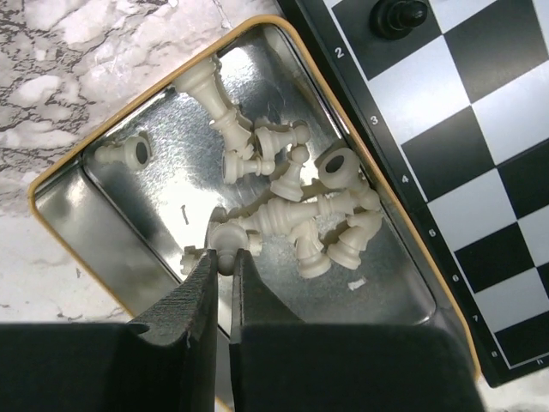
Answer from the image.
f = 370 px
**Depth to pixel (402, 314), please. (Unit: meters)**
Pixel (402, 314) sits about 0.222 meters away.

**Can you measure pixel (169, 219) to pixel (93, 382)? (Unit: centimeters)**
It's about 16.4 centimeters.

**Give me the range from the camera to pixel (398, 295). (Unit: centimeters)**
Maybe 21.6 centimeters.

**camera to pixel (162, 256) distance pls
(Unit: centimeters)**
Estimated at 19.6 centimeters.

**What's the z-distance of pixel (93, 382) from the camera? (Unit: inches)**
I'd estimate 1.2 inches.

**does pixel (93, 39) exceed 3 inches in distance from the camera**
Yes.

